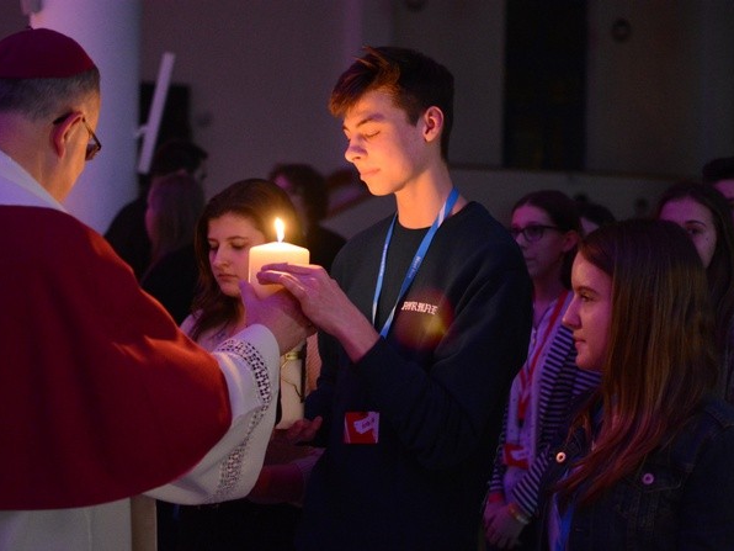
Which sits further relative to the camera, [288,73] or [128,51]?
[288,73]

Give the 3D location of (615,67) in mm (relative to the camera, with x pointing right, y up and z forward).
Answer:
(2564, 2151, 11558)

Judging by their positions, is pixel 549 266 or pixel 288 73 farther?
pixel 288 73

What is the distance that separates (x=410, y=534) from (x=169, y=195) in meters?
2.67

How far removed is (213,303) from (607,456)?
146 cm

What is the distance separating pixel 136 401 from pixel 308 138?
290 inches

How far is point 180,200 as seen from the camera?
184 inches

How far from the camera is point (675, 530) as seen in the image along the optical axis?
2.22 m

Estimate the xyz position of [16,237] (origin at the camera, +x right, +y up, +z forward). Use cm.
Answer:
(-63, 7, 199)

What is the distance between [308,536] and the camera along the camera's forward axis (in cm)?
247

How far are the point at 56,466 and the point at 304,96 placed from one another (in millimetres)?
7498

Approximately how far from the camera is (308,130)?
922 centimetres

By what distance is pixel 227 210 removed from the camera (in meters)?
3.31

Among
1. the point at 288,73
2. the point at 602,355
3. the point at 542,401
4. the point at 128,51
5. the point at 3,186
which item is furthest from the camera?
the point at 288,73

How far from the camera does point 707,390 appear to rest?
232 centimetres

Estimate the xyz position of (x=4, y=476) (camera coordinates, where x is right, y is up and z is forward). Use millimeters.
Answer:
(-628, -348, 1919)

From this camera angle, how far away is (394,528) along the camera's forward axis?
7.72 feet

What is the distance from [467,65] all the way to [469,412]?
8489 mm

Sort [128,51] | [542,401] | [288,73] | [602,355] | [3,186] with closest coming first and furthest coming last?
[3,186] → [602,355] → [542,401] → [128,51] → [288,73]

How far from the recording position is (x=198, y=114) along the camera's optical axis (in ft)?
28.9

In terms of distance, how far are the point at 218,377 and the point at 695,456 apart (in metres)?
0.95

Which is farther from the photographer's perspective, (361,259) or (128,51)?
(128,51)

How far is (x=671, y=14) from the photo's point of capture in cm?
1161
